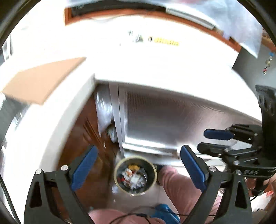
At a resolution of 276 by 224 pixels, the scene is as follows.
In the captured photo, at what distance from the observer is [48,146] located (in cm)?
8.7

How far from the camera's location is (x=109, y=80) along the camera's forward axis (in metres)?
0.168

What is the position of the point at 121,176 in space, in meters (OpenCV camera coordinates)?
(-0.110, 0.392, 0.612)

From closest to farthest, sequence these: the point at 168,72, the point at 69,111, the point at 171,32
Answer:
1. the point at 69,111
2. the point at 168,72
3. the point at 171,32

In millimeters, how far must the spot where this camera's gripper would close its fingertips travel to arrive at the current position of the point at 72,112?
104

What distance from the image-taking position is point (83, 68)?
17.1 centimetres

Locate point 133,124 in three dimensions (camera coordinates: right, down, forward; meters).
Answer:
(-0.013, 0.025, 0.322)

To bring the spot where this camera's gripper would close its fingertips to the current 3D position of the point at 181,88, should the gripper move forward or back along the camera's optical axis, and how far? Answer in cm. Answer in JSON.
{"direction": "forward", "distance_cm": 2.9}

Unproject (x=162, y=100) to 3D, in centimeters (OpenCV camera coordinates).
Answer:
(5.5, -3.4, 22.9)

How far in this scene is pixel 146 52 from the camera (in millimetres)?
250

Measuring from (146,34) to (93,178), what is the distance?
623 mm

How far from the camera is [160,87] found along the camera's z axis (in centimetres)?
16.3

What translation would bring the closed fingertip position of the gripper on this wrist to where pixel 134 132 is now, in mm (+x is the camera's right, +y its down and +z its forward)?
(-13, 20, 231)

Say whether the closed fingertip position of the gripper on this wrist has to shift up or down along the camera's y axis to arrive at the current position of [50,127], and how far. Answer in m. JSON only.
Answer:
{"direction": "up", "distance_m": 0.021}

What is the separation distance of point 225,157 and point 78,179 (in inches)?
6.68

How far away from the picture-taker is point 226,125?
0.258 meters

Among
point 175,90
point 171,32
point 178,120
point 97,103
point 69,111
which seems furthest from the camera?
point 171,32

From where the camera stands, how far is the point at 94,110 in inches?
9.61

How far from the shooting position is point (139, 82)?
16.2cm

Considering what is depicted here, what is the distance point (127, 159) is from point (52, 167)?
1.602 feet

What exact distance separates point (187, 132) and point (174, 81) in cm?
21.0

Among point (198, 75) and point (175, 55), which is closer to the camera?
point (198, 75)

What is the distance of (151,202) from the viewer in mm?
583

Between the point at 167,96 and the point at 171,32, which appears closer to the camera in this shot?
the point at 167,96

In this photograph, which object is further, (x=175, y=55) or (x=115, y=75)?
(x=175, y=55)

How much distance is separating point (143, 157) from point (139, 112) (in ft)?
1.276

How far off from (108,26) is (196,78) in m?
0.351
